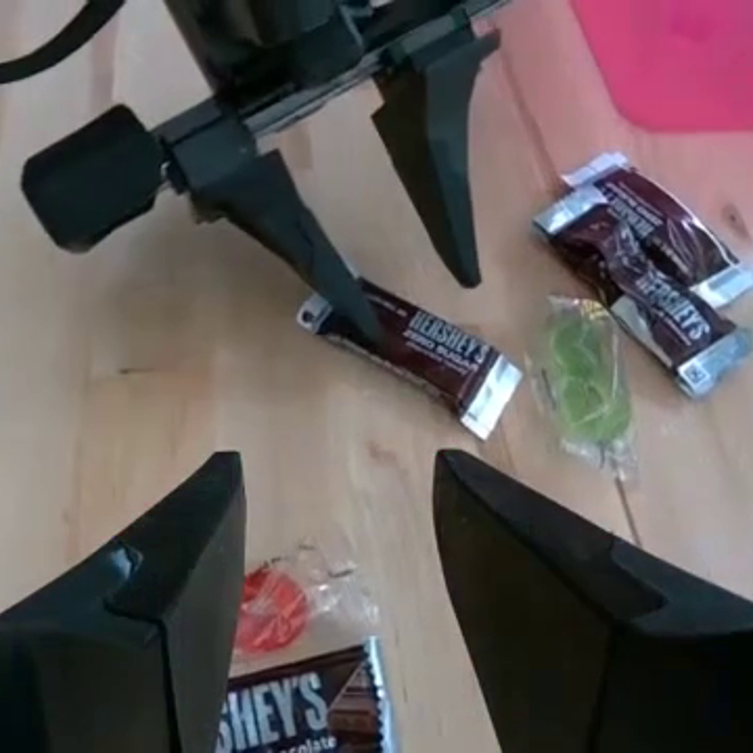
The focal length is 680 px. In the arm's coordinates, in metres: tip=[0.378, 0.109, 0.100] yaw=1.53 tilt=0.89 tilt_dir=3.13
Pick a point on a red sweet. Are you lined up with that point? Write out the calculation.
Red sweet: pixel (279, 609)
Where the gripper would land if lowered straight down: (337, 619)
Error right in the image ≈ -0.017 m
Error up in the image ≈ 0.001 m
Image right, in the arm's axes = (cos(yaw), sin(yaw)) = (cos(1.53), sin(1.53)) = (0.041, 0.999)
Image up, in the arm's axes = (-sin(yaw), cos(yaw)) = (-0.999, 0.041)
Move = error right × image right + error up × image up = -0.017 × (0.041, 0.999) + 0.001 × (-0.999, 0.041) = (-0.002, -0.017) m
Target = tip + move = (0.378, 0.109) + (-0.002, -0.017) = (0.376, 0.092) m
Distance to move = √((-0.002)² + (-0.017)²) = 0.017 m
Lined up (within 0.02 m)? 0.017 < 0.02, so yes
